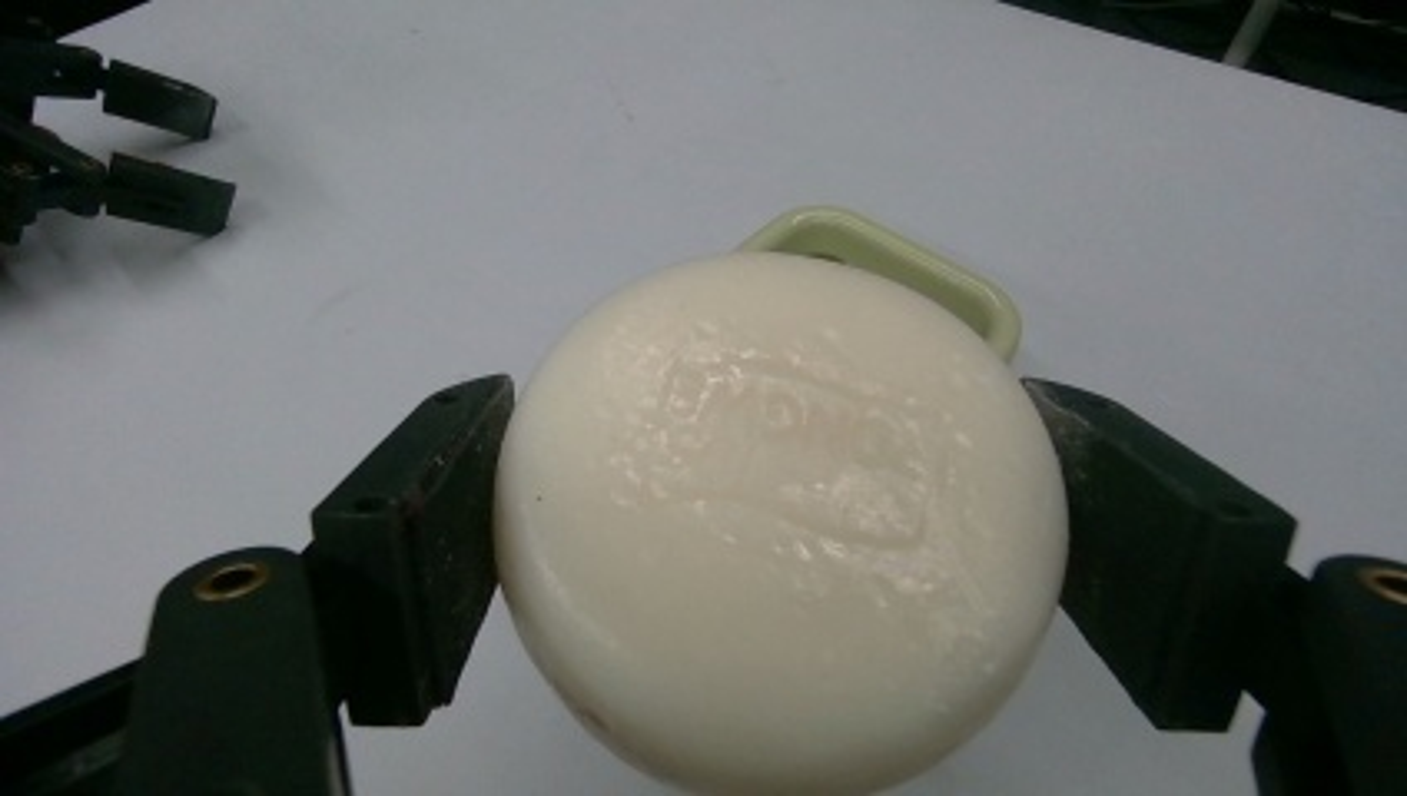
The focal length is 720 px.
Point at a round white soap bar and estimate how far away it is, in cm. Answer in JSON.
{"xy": [784, 492], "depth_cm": 7.5}
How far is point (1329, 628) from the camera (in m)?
0.060
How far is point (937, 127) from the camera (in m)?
0.306
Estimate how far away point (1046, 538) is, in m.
0.077
